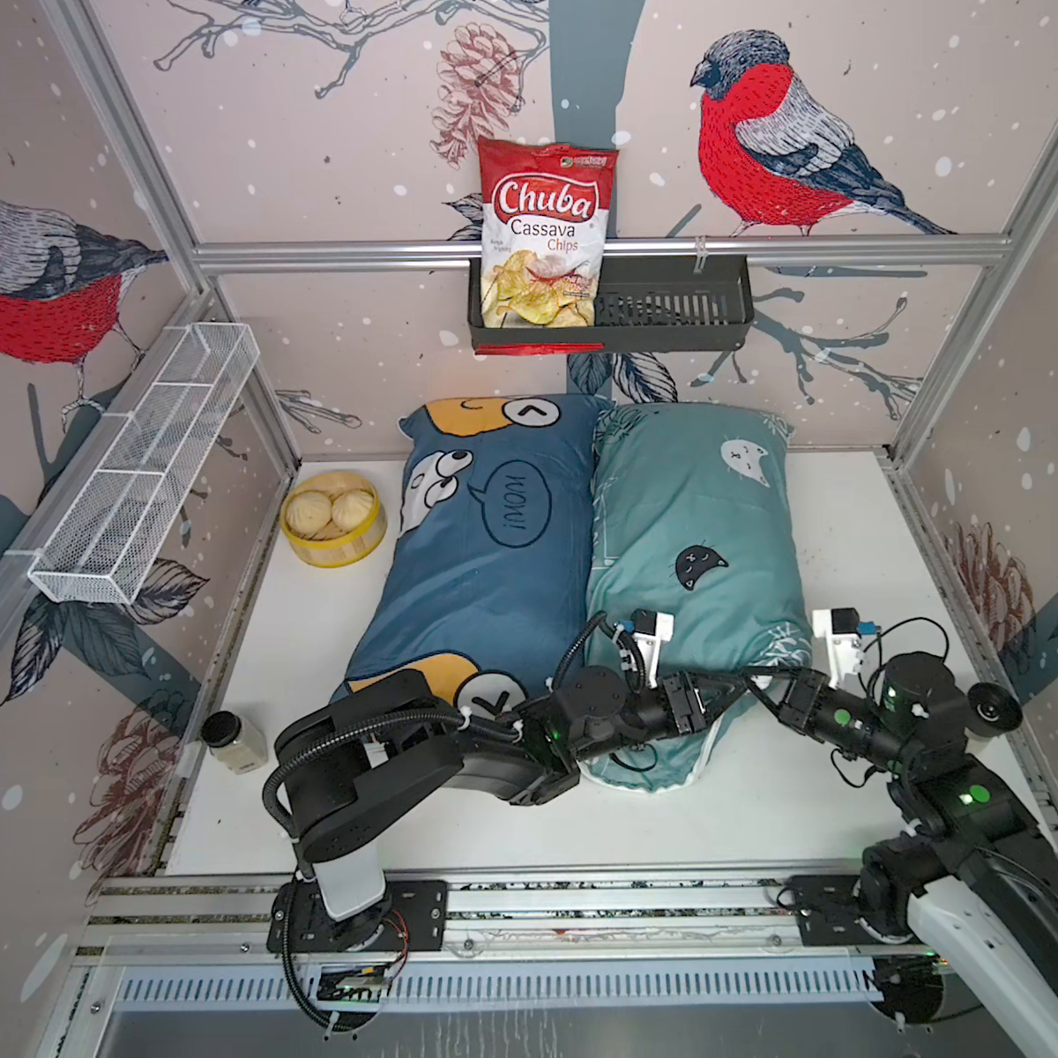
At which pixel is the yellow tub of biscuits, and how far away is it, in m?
(331, 519), 1.086 m
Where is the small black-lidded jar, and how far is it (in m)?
(222, 726), 0.800 m
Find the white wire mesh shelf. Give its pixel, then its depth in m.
(89, 555), 0.706 m
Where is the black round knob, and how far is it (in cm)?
(988, 709), 78.9 cm
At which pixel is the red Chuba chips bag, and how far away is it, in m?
(547, 210), 0.842 m
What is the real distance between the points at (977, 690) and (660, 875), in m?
0.45
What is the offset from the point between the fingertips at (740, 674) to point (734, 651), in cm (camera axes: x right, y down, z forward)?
0.6, -1.7, 4.6
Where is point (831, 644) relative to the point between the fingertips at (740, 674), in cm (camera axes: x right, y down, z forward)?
8.7, -4.6, -5.0
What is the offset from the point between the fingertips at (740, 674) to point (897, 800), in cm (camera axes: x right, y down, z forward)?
10.5, 8.0, -15.2
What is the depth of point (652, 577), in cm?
87.7
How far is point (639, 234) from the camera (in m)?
0.96
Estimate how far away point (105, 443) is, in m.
0.75
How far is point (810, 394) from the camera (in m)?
1.20
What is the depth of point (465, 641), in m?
0.84
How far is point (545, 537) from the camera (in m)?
0.94
